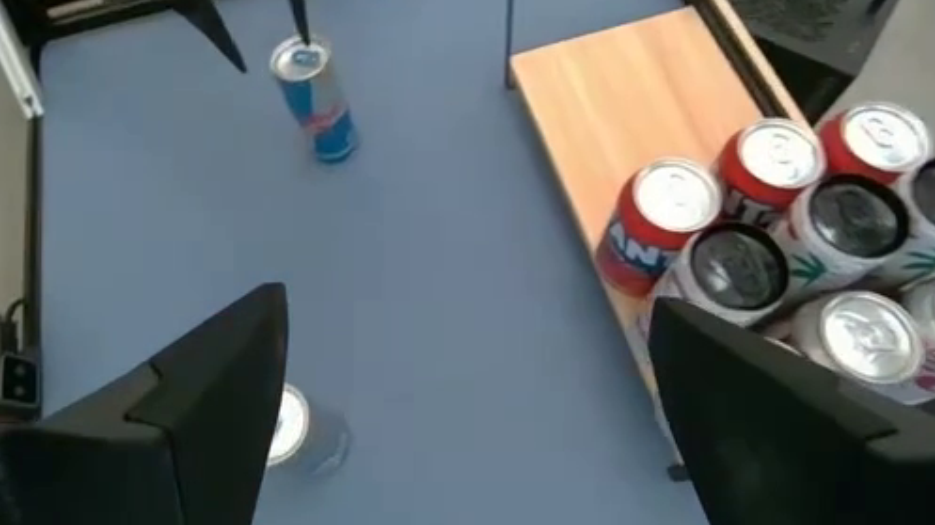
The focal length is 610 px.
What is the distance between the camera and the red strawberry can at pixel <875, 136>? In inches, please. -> 15.0 inches
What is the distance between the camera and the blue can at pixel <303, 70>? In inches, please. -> 20.4 inches
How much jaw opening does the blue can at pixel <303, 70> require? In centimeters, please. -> 4.7 centimeters
